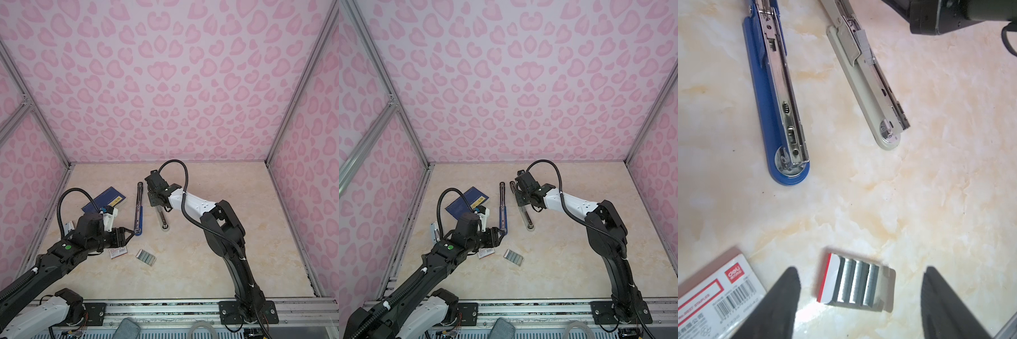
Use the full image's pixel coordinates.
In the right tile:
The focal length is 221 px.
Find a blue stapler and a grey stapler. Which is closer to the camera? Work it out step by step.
Blue stapler: pixel (774, 69), depth ≈ 19.4 cm
Grey stapler: pixel (860, 58), depth ≈ 24.8 cm
Comparison: 19.4 < 24.8
Closer to the camera: blue stapler
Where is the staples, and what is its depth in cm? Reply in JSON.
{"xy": [856, 284], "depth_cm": 21.6}
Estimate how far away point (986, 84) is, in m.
0.44
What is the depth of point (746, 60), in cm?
20.8
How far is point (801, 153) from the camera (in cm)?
19.1
